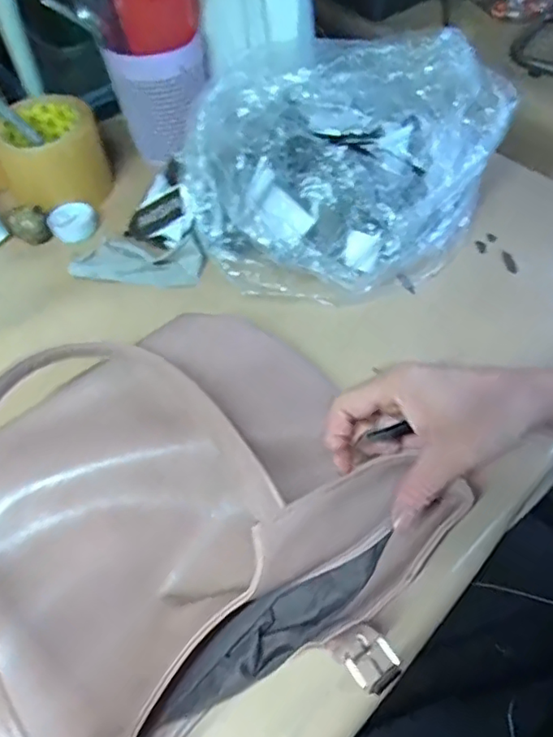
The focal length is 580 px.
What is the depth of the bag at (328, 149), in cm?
51.1
